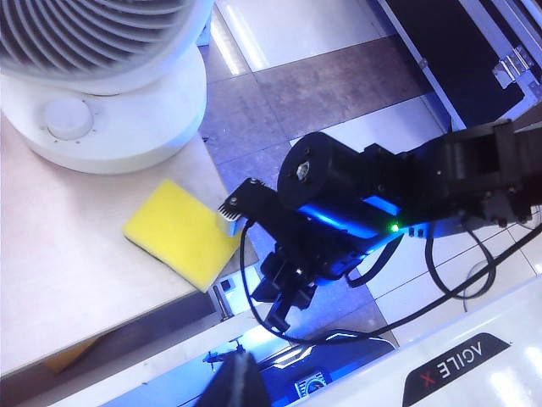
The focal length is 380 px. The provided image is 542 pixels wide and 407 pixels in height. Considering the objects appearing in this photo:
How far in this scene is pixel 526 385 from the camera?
0.425 m

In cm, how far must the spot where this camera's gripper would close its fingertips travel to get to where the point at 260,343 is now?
103.7

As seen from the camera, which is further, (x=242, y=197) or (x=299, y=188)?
(x=242, y=197)

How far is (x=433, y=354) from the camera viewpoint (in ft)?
1.373

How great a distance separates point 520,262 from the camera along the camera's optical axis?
1395mm

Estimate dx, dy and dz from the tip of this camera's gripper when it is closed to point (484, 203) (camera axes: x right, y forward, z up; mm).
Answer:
(136, 142, 39)

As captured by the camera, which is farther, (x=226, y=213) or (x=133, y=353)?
(x=133, y=353)

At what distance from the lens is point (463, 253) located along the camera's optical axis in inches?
53.06

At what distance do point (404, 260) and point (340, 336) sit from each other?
0.348m

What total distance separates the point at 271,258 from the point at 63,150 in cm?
22.0

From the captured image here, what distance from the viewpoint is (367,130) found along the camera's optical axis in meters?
1.445

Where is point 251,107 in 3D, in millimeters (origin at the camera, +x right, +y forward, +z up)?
(-94, 1379, 349)

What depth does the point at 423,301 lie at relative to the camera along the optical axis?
125.1cm

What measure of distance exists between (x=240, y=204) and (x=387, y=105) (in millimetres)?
1302

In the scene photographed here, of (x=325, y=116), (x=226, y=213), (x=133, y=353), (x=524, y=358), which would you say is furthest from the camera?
(x=325, y=116)

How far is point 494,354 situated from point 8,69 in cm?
52.3

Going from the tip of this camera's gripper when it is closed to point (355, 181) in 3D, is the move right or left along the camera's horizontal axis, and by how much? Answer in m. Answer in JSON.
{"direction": "right", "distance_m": 0.060}

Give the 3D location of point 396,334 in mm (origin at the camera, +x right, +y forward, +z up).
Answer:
(366, 1191, -401)

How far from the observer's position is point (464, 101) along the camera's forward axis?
1.380 m

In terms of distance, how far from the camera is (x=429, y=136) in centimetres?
149.1

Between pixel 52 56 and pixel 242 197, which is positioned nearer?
pixel 52 56

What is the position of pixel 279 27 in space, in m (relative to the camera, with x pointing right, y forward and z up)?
(0.007, 1.544, 0.707)

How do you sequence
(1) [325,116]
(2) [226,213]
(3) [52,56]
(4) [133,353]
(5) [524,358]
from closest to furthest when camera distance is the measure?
(3) [52,56], (2) [226,213], (4) [133,353], (5) [524,358], (1) [325,116]

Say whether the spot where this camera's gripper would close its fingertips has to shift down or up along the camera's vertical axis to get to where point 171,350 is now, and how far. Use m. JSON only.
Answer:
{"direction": "down", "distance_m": 0.107}

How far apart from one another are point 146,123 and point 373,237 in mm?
249

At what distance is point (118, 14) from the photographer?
245mm

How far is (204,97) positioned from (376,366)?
0.337m
